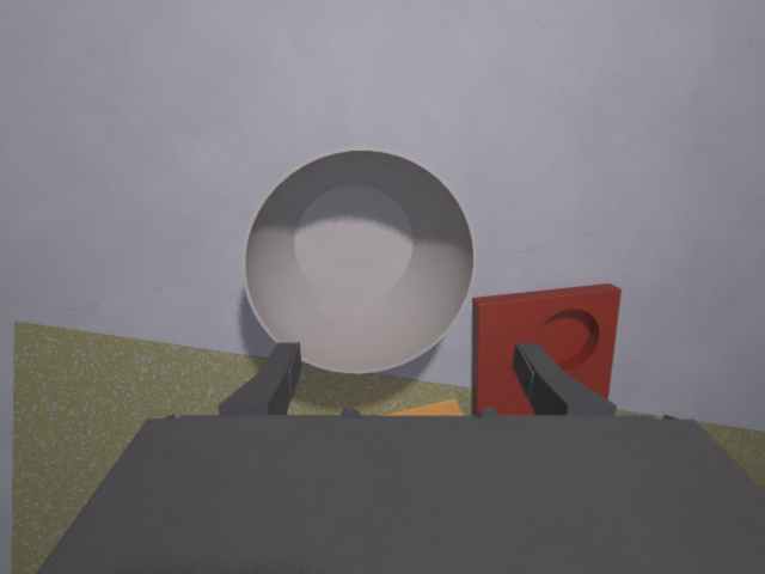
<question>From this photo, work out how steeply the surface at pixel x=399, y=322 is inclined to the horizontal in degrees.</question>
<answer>64</answer>
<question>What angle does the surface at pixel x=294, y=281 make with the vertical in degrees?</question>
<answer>33</answer>
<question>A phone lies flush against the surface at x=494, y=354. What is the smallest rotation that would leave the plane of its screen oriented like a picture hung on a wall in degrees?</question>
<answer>90</answer>
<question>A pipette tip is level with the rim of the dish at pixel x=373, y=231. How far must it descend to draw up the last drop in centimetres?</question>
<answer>5.7</answer>
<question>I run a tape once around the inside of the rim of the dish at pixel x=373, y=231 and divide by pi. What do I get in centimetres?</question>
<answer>13.1</answer>
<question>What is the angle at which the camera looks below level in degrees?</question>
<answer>69</answer>
